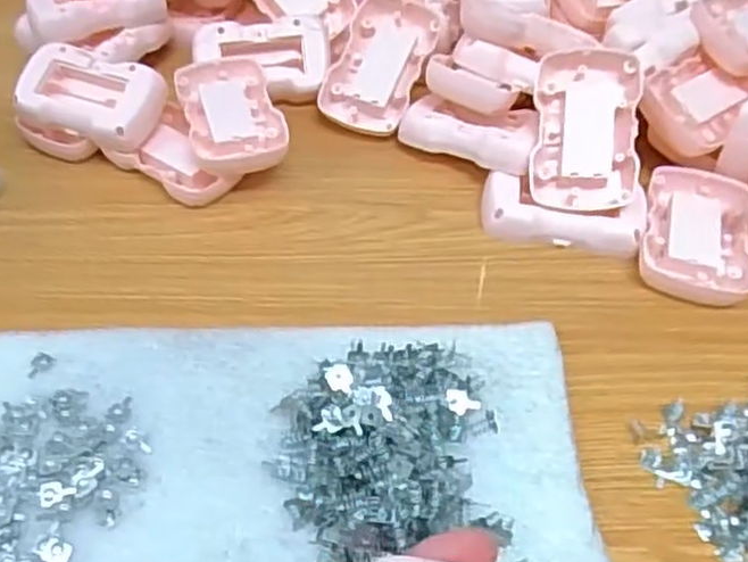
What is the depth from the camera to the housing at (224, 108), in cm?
45.7
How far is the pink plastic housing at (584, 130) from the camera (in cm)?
42.4
